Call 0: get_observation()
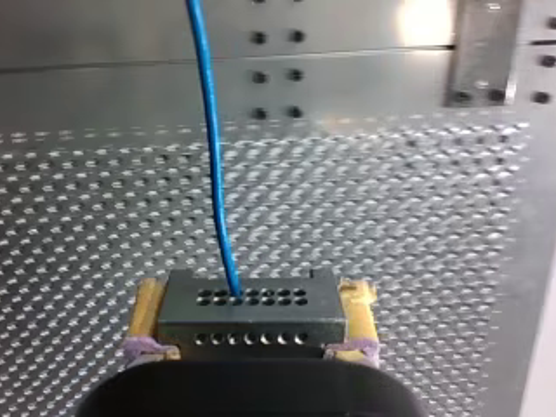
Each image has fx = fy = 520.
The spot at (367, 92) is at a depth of 45cm.
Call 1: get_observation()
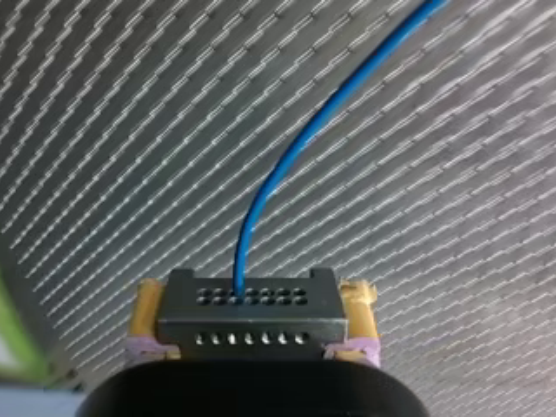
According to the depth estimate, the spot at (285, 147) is 35cm from the camera.
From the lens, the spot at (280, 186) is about 36cm away.
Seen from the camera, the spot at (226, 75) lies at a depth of 31cm.
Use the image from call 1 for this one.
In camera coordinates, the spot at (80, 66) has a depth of 32cm.
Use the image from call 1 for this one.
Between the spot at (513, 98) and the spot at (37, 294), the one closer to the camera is the spot at (513, 98).
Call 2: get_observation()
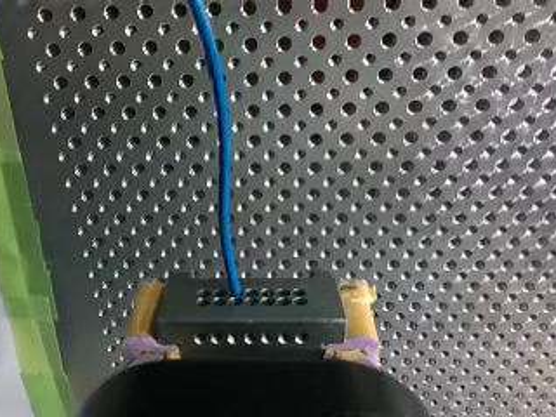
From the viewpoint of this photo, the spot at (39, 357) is 45cm away.
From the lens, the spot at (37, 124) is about 34cm away.
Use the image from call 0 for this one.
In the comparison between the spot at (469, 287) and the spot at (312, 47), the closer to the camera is the spot at (312, 47).
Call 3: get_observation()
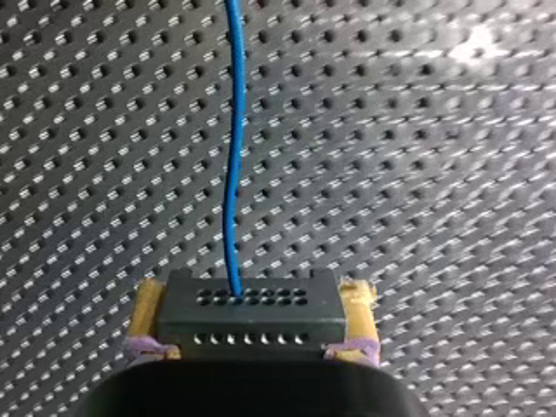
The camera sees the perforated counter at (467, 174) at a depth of 34cm.
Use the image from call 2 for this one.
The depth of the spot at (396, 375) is 45cm.
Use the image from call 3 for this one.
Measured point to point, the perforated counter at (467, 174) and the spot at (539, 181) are 4cm apart.
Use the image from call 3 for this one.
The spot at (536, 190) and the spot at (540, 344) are 11cm apart.
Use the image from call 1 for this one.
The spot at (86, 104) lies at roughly 35cm from the camera.
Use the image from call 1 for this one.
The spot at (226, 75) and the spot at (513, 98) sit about 16cm from each other.
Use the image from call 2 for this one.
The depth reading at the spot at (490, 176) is 35cm.
